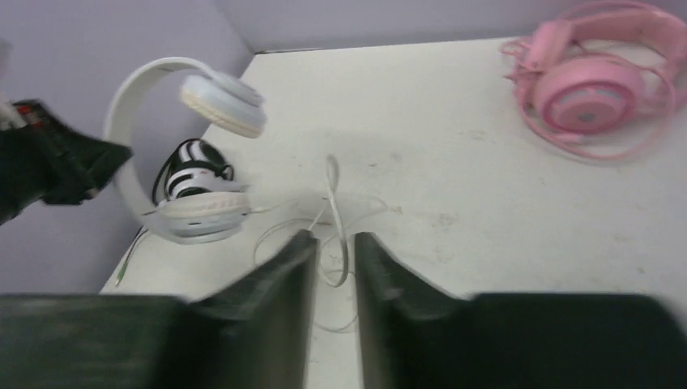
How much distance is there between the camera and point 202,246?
0.618 m

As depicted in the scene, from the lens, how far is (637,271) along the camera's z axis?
0.349 m

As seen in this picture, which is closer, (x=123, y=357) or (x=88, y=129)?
(x=123, y=357)

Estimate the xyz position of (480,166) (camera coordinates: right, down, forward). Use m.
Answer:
(0.191, -0.037, 0.480)

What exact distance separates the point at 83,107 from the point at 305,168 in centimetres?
42.0

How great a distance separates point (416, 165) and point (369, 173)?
2.96 inches

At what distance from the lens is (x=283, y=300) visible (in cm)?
8.2

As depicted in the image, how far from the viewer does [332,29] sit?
744 millimetres

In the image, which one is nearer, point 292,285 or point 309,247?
point 292,285

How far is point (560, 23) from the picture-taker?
0.428 m

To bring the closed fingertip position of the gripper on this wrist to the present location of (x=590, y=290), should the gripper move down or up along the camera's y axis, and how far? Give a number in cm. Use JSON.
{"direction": "down", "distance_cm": 8.1}

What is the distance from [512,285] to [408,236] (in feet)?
0.450

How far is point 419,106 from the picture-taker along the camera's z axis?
583 millimetres

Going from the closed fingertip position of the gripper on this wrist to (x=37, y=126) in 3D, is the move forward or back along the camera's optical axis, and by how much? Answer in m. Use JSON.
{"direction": "forward", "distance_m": 0.147}

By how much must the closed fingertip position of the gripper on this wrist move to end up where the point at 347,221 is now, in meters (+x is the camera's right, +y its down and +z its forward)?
(0.012, 0.023, 0.374)

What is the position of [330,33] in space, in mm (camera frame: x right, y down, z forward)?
(-22, -346, 756)

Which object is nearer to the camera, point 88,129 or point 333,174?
point 333,174

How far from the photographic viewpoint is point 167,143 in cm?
77.1

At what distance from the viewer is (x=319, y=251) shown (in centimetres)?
51.4

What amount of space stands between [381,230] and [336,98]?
0.309 m

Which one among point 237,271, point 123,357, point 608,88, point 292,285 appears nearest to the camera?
point 123,357

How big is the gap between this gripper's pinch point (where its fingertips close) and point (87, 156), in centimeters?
31.9

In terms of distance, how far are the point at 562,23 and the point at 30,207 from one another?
0.846m

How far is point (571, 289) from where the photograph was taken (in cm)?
36.4

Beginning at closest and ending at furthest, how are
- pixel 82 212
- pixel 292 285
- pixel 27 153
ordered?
pixel 292 285 < pixel 27 153 < pixel 82 212

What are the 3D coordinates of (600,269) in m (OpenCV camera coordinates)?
(0.271, 0.079, 0.363)

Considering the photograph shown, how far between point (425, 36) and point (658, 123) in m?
0.392
